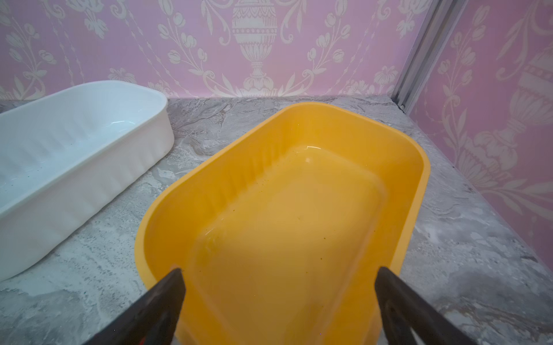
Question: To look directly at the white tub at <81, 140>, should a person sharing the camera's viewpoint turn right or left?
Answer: left

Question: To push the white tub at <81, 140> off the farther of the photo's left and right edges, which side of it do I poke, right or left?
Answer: left

